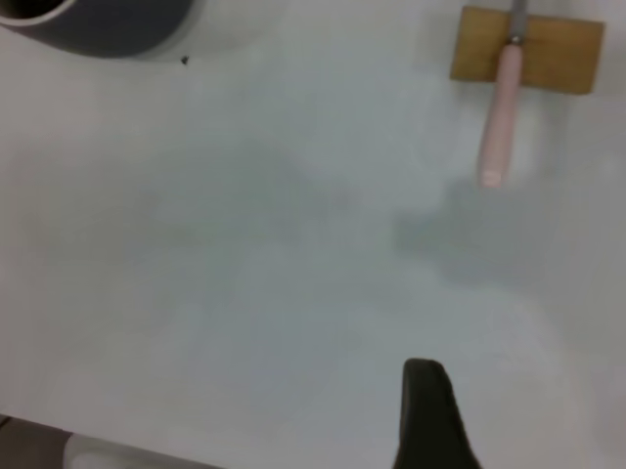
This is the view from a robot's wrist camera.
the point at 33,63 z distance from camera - 35cm
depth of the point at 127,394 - 37cm
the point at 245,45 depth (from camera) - 32cm
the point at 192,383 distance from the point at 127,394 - 4cm
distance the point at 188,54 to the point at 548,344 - 25cm
